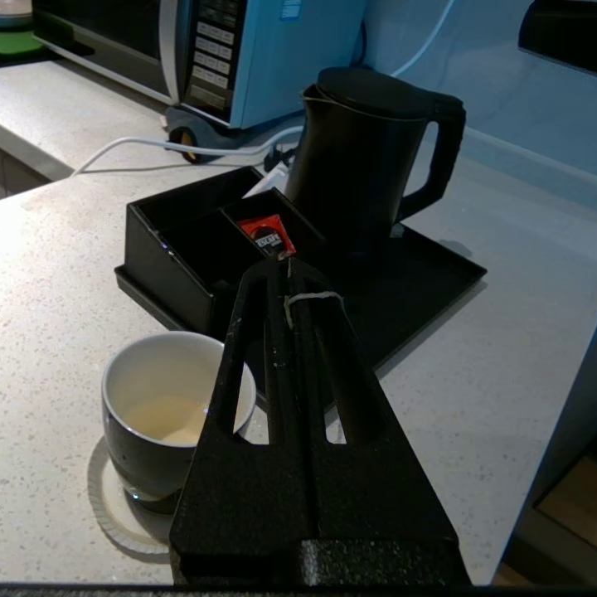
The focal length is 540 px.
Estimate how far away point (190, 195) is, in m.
0.52
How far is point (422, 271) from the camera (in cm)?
61.8
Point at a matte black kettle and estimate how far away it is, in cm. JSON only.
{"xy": [371, 113], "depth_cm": 48.0}
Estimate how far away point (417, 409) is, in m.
0.47
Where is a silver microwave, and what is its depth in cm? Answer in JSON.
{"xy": [223, 56], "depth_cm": 73.4}
